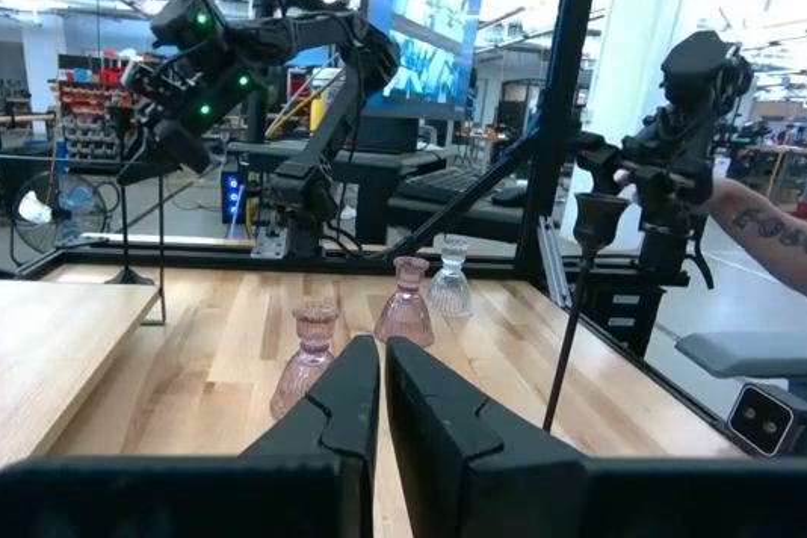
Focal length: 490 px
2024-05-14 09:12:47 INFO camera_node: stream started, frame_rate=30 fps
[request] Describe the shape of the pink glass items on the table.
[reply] Flared bases with narrow necks
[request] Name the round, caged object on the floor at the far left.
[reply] A fan
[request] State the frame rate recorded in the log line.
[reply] 30 fps
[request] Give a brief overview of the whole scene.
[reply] A light wooden work surface holds two pink glass pieces and one clear one, with dark gripper jaws in the foreground. Black robot arms stand around the table, and a tattooed arm reaches in from the right. Behind them is a busy workshop with a desk, a screen and shelving.
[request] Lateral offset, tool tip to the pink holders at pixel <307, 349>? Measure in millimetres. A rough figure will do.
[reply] left by 36 mm
